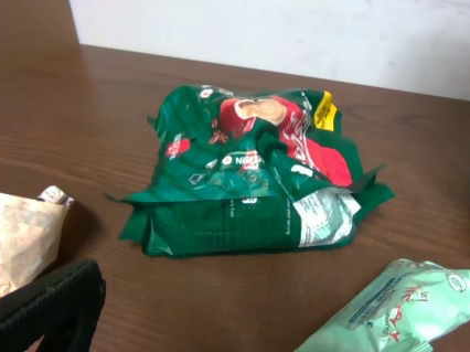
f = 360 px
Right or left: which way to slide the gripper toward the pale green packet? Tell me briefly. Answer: Should be right.
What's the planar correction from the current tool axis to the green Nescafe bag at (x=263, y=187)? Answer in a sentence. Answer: Move the gripper 1.0 cm to the left and 7.2 cm down.
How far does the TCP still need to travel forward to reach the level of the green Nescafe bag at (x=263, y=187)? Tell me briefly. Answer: The green Nescafe bag at (x=263, y=187): 16.6 cm.
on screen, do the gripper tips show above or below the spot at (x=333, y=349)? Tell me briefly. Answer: In the picture, the gripper tips are above the spot at (x=333, y=349).
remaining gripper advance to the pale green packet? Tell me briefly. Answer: 8.4 cm in the pointing direction.
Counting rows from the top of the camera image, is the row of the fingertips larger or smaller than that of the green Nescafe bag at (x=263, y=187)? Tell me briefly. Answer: The row number is larger for the fingertips.
